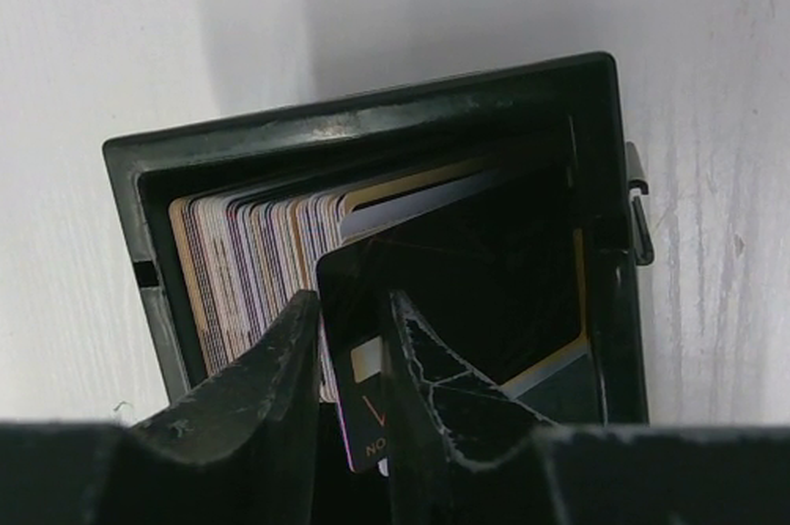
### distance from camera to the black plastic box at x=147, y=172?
The picture puts the black plastic box at x=147, y=172 at a depth of 165 millimetres.

